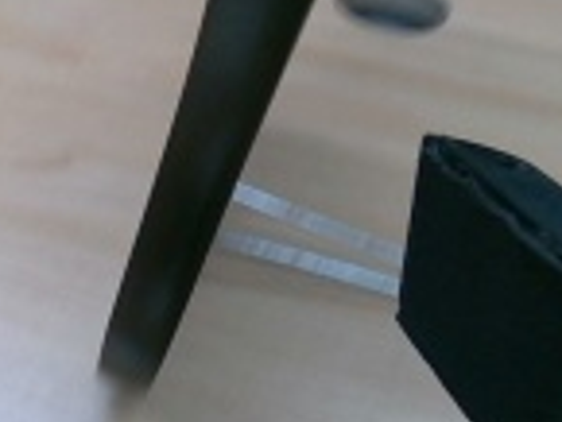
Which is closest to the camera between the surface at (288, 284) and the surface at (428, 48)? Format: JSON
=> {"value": "surface at (288, 284)"}
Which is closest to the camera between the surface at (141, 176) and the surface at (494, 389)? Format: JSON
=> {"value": "surface at (494, 389)"}
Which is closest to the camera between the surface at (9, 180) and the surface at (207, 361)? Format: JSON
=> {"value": "surface at (207, 361)"}
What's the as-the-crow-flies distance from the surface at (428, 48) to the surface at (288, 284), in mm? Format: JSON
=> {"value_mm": 146}
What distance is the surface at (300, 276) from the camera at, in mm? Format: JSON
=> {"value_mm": 267}
